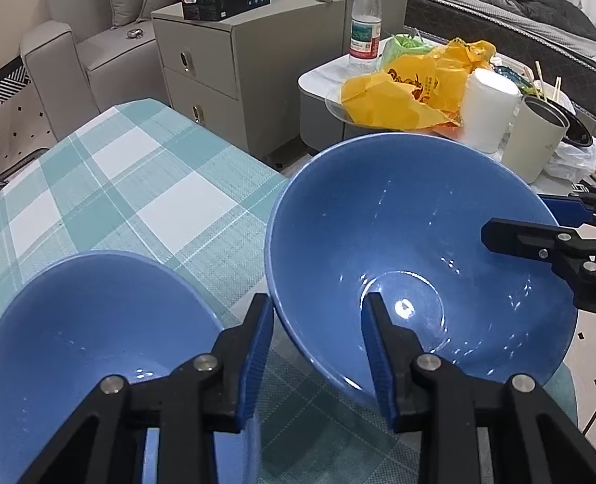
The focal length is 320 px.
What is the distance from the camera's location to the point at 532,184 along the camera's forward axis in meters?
0.42

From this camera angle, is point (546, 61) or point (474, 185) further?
point (546, 61)

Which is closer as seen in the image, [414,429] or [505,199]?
[414,429]

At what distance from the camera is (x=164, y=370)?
0.577 feet

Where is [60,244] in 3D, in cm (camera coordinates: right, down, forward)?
(-25.1, 0.8, 26.8)

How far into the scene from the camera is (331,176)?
18.1 cm

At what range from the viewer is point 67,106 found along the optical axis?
0.80m

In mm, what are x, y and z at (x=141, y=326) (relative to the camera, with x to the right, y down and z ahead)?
(-90, 49, 163)

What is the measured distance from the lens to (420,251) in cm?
20.7

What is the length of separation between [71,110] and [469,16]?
1.59 m

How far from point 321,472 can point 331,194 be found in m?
0.17

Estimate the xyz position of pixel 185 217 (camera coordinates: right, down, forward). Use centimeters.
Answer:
(-10.5, -2.1, 28.4)

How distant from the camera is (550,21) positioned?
0.82m

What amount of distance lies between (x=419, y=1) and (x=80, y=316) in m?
1.58

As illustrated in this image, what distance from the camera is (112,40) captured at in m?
0.93

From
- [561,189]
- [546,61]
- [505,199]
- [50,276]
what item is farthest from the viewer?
[546,61]

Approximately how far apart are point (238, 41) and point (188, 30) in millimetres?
193

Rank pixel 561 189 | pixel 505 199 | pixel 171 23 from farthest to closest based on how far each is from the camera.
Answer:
pixel 171 23, pixel 561 189, pixel 505 199

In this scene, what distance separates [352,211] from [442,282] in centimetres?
8.0

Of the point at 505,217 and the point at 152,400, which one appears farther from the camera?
the point at 505,217

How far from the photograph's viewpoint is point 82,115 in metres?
0.87

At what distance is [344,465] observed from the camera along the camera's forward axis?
0.542ft

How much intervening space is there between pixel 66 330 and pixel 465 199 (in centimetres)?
26.8
